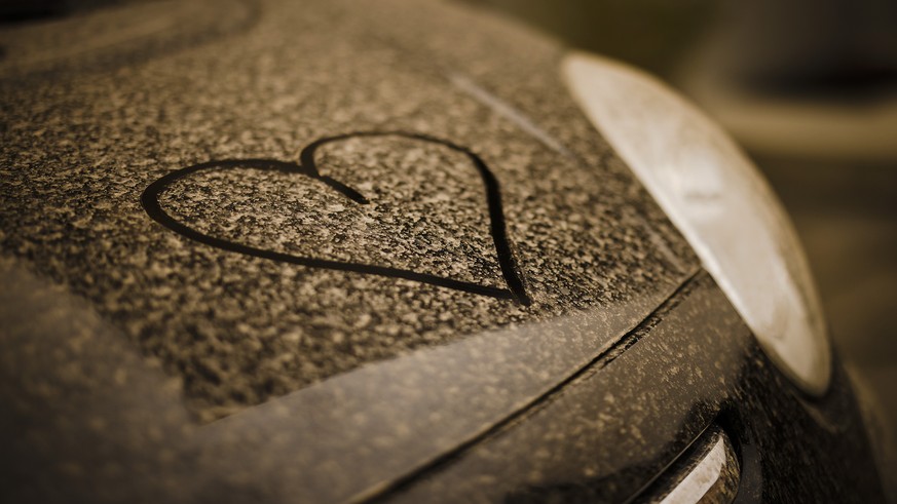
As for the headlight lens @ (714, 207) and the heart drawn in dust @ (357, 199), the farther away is the headlight lens.
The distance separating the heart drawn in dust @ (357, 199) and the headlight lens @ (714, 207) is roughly 33.1 cm.
